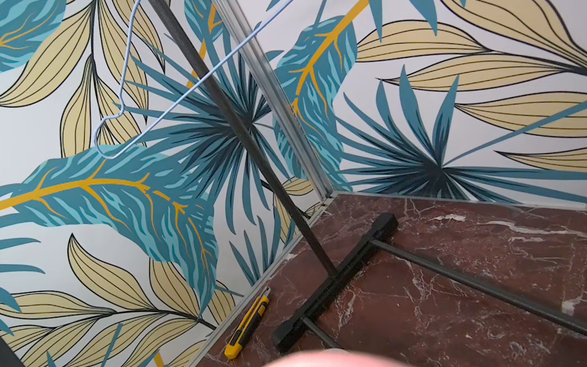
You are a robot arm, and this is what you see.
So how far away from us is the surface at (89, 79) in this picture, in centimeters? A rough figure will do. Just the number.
55
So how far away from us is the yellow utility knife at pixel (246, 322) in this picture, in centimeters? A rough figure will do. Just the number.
62
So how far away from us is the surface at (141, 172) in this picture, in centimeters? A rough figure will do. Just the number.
62
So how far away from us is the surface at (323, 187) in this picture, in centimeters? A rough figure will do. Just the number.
90
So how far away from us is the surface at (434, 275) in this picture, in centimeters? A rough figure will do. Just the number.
54
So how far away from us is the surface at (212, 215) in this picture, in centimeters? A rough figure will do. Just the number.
72
